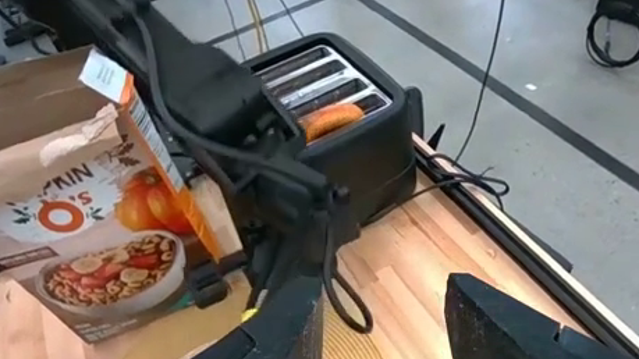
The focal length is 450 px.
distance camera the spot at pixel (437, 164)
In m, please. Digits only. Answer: 0.657
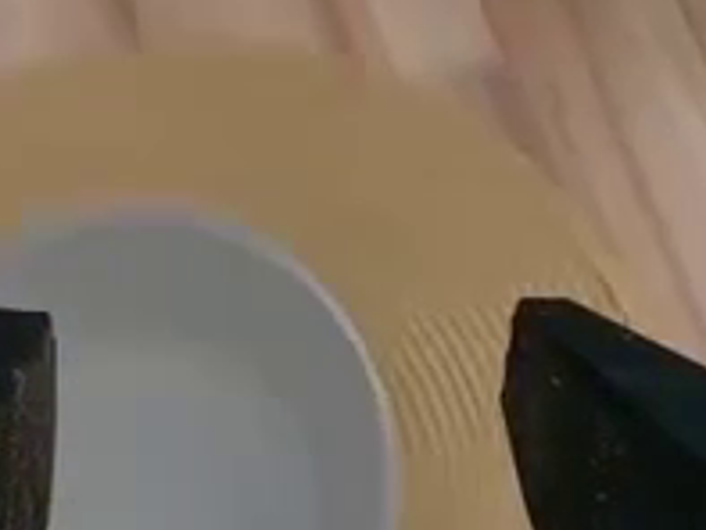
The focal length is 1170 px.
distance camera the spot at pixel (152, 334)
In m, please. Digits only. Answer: 0.391
